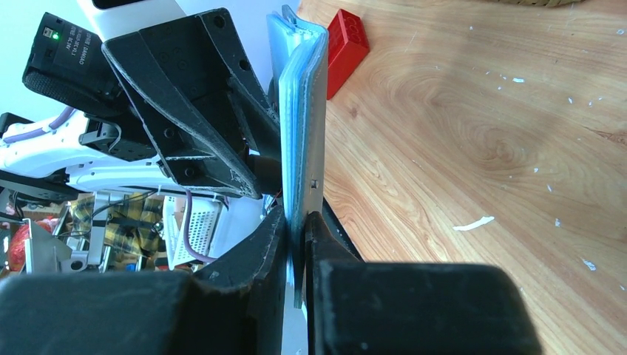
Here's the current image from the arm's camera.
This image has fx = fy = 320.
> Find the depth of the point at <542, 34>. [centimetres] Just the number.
21.1
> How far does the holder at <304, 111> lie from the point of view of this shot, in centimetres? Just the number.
9.5
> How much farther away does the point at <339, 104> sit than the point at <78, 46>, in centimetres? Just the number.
19.7
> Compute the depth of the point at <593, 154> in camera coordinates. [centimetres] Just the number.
17.7
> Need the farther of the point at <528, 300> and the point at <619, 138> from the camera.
point at <528, 300>
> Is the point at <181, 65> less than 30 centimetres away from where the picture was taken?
yes
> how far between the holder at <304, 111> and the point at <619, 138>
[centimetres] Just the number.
18.2
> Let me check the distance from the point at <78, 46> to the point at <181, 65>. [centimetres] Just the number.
10.1
